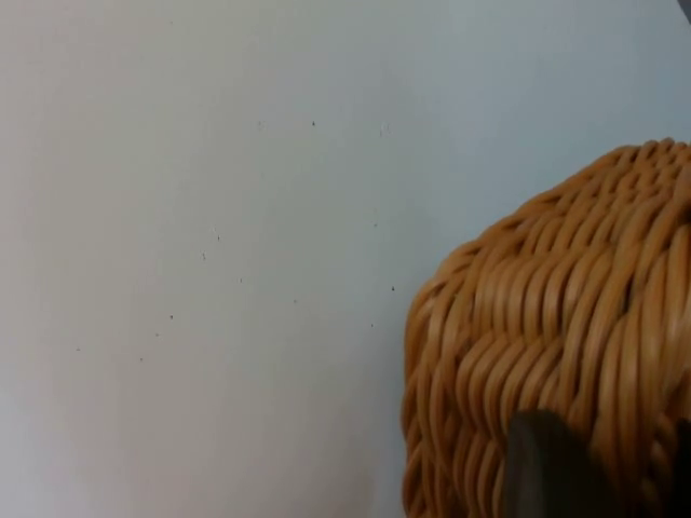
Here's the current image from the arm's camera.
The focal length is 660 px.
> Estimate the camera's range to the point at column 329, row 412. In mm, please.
321 mm
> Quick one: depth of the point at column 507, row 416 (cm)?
13.2 cm
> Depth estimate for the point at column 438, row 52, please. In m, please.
0.362 m
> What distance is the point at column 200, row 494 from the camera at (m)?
0.273 m
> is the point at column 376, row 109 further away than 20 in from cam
No
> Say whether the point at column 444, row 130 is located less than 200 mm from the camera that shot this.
No
